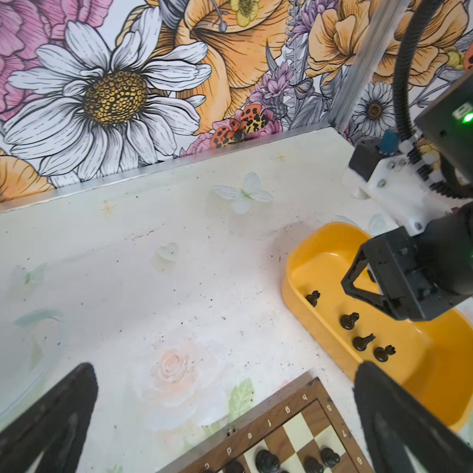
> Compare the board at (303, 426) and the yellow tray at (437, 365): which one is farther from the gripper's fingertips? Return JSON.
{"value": "yellow tray"}
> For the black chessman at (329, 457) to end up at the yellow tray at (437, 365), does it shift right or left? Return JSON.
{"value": "right"}
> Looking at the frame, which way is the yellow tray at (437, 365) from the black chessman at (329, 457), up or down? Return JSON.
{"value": "up"}
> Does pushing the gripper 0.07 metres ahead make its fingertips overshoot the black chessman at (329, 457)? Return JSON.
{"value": false}
